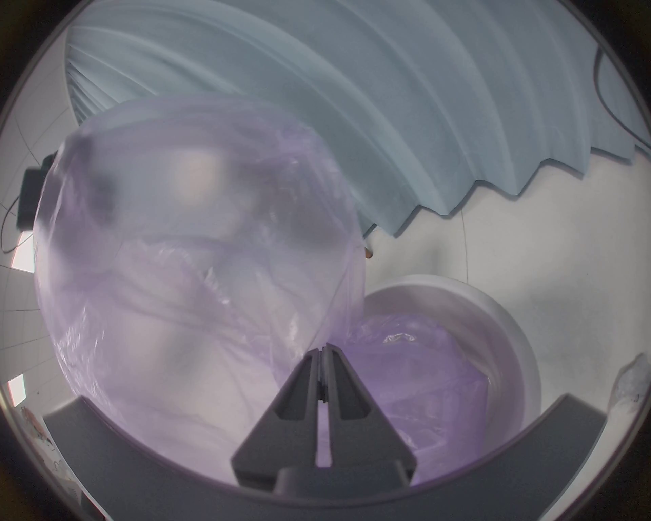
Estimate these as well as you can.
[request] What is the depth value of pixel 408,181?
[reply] 0.450 metres or so.
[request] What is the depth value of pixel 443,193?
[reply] 0.357 metres or so.
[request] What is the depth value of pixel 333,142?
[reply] 0.379 metres or so.
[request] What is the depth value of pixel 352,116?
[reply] 0.346 metres or so.
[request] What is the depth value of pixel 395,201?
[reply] 0.479 metres or so.
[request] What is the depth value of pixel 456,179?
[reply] 0.338 metres or so.
